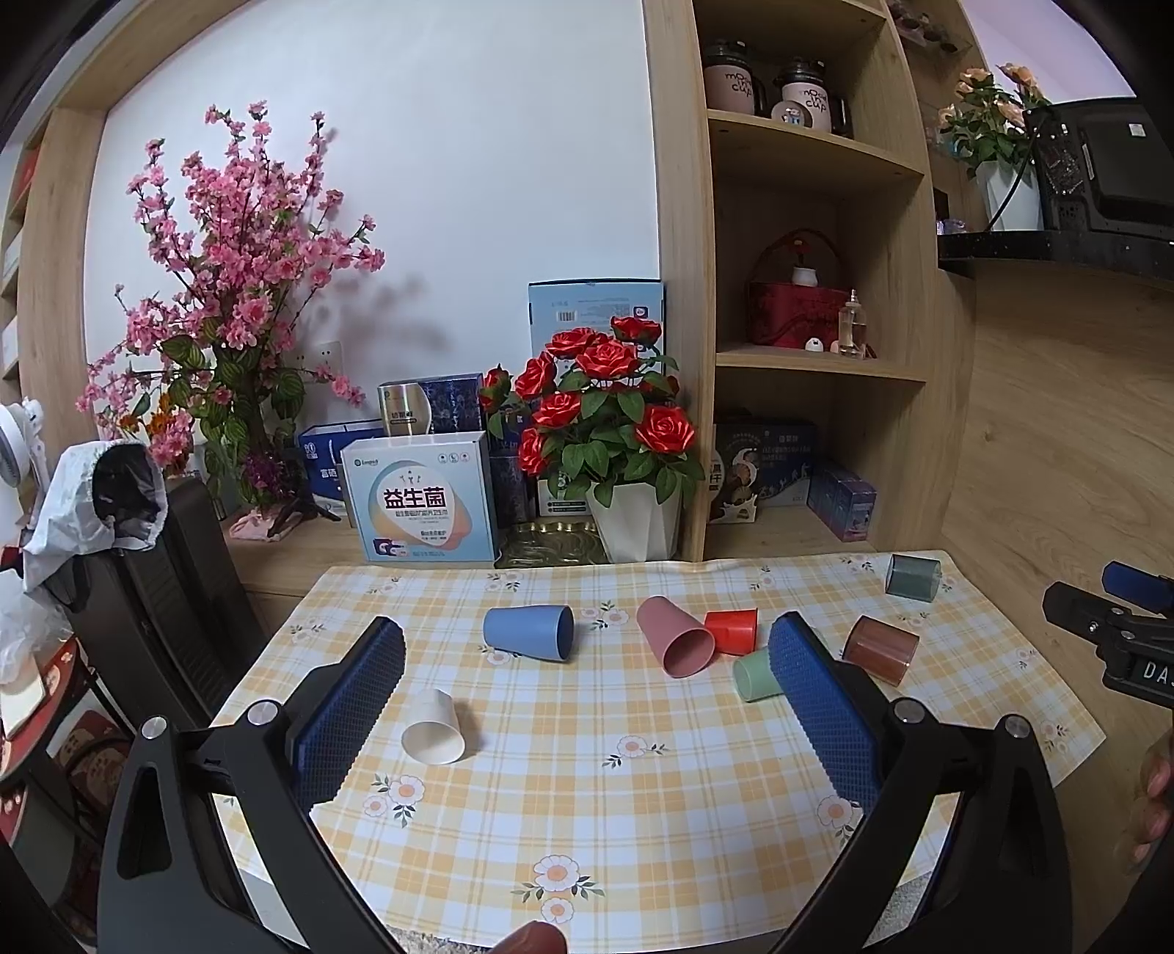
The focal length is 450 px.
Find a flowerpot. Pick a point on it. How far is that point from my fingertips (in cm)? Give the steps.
Where the fingertips would meet: pixel (583, 605), depth ≈ 13.1 cm
Flowerpot: pixel (637, 528), depth ≈ 72.9 cm
Forward = object depth - fingertip depth = 72.9 - 13.1 = 59.8 cm
Right of the fingertips ≈ 8.7 cm
Down from the fingertips ≈ 3.1 cm
Distance = √(forward² + right² + down²) = √(59.8² + 8.7² + 3.1²) = 60.5 cm
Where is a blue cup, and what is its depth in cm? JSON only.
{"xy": [532, 630], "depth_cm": 53.5}
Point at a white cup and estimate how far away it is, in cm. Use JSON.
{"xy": [434, 740], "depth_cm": 41.5}
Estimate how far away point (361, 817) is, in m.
0.319
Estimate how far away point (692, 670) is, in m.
0.524
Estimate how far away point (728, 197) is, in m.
0.811
